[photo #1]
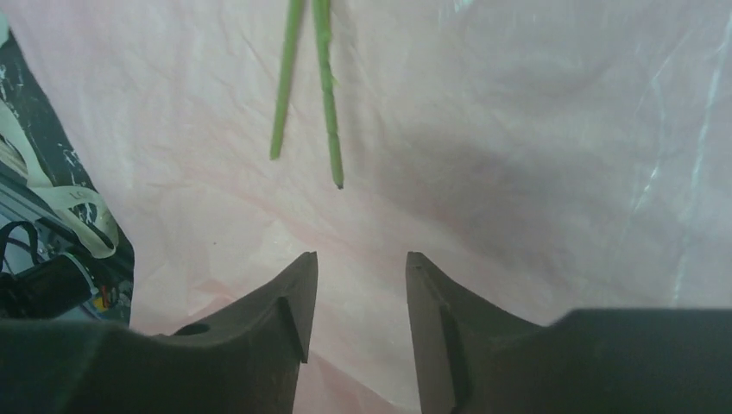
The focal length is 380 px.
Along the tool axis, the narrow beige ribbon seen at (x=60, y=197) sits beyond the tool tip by 6.8 inches.
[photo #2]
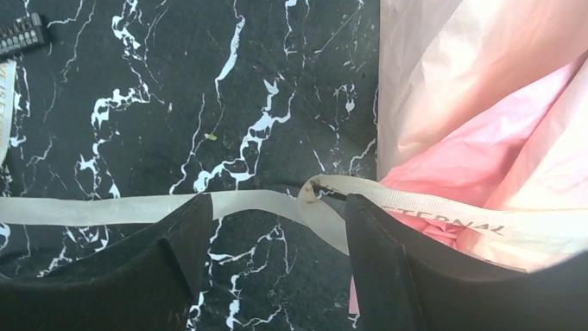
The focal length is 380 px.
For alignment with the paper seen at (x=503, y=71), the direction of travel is right.
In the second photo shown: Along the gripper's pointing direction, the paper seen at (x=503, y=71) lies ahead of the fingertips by 2.3 inches.
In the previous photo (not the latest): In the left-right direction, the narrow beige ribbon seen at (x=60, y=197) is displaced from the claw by 12.0 inches left.
